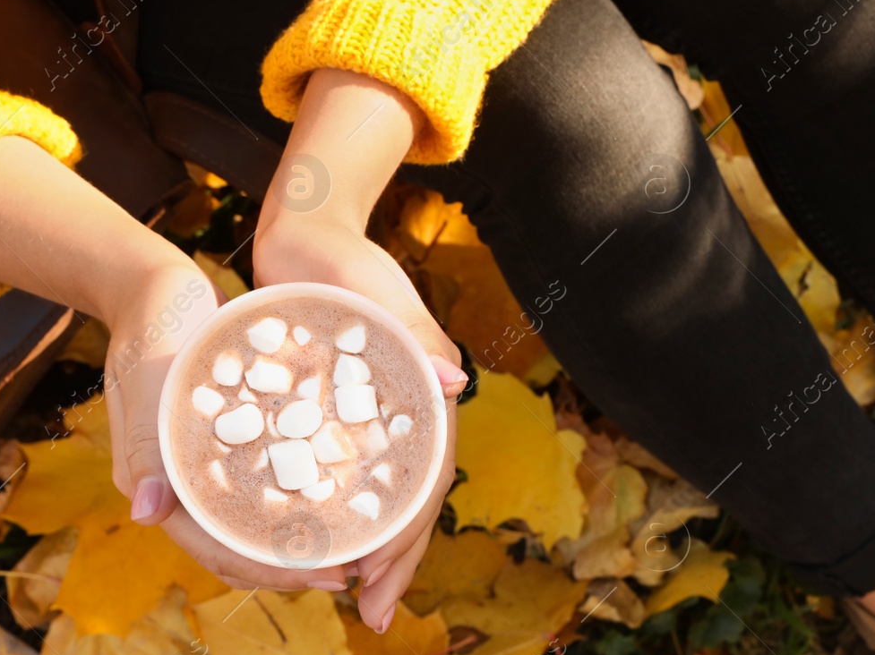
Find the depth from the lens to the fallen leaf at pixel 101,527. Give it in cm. 69.7
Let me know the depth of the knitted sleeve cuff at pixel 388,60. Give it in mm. 484
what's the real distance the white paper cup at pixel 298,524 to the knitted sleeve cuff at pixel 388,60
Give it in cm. 18.0
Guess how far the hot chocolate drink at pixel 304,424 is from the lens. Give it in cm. 42.9
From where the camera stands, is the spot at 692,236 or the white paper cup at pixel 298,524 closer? white paper cup at pixel 298,524
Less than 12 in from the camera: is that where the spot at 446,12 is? no
